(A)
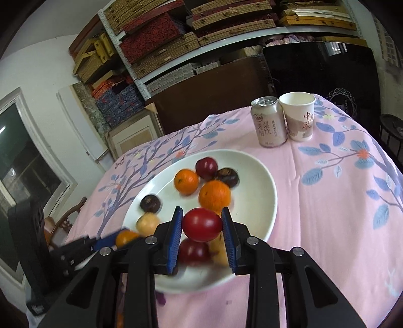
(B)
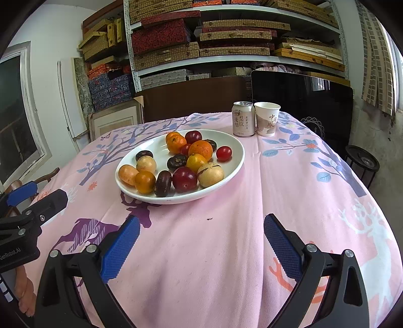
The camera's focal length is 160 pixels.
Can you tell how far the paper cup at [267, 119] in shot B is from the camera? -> The distance between the camera and the paper cup at [267, 119] in shot B comes out to 14 in.
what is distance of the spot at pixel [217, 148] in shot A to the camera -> The spot at pixel [217, 148] in shot A lies at roughly 14 in from the camera.
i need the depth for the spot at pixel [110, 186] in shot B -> From where the picture was taken, the spot at pixel [110, 186] in shot B is about 11 in away.
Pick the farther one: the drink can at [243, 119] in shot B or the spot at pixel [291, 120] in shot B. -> Of the drink can at [243, 119] in shot B and the spot at pixel [291, 120] in shot B, the one farther from the camera is the spot at pixel [291, 120] in shot B.
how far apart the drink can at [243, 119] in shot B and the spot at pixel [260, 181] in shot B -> A straight line from the drink can at [243, 119] in shot B to the spot at pixel [260, 181] in shot B would be 8 in long.
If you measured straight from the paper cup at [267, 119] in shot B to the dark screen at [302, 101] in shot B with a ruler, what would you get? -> The real-world distance between the paper cup at [267, 119] in shot B and the dark screen at [302, 101] in shot B is approximately 34 in.
